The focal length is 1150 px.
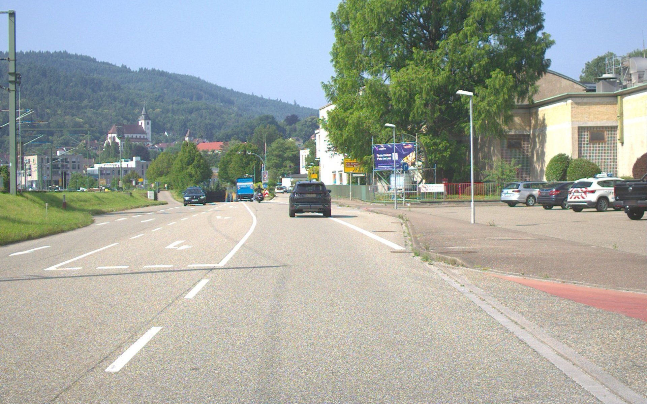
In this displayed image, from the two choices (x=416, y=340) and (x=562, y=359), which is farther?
(x=416, y=340)

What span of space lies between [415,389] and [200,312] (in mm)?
5559

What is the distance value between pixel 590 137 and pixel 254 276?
59.9 metres

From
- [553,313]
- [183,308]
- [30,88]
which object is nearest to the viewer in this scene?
[553,313]

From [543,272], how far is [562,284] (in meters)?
1.83

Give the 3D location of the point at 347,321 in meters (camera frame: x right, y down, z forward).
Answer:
(0.29, 1.37, 12.82)

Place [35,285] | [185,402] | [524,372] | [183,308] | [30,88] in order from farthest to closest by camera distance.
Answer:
1. [30,88]
2. [35,285]
3. [183,308]
4. [524,372]
5. [185,402]

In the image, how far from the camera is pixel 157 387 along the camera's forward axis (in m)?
8.73

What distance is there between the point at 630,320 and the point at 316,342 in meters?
3.80

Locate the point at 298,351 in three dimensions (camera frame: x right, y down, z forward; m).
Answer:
(-0.21, 1.41, 10.65)

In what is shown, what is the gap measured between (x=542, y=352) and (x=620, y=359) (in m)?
0.85

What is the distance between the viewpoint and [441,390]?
8.58 meters

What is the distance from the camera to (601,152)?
75858mm

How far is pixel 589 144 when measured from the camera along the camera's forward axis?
75721mm

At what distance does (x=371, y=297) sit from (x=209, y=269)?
5.62 metres

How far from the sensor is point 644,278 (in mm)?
17249

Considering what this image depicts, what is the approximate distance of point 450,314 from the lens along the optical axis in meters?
13.4

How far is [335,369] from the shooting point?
31.6 feet

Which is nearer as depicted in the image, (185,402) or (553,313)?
(185,402)

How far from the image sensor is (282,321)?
12.8m

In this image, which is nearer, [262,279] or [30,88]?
[262,279]

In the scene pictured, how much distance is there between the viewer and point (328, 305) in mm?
14609

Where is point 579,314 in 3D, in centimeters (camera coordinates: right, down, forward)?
(299, 134, 1340)
